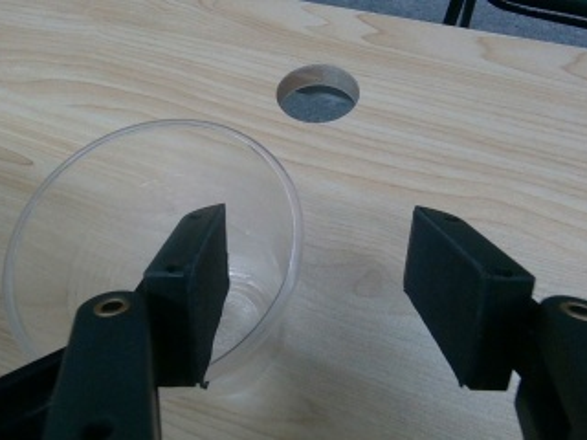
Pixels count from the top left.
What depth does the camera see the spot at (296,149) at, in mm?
223 mm.

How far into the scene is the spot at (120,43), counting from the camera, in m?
0.279 m.

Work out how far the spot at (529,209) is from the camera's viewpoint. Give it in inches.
7.8 in.

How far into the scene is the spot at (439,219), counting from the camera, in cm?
9.8 cm.

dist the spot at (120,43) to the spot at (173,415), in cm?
25.0 cm.

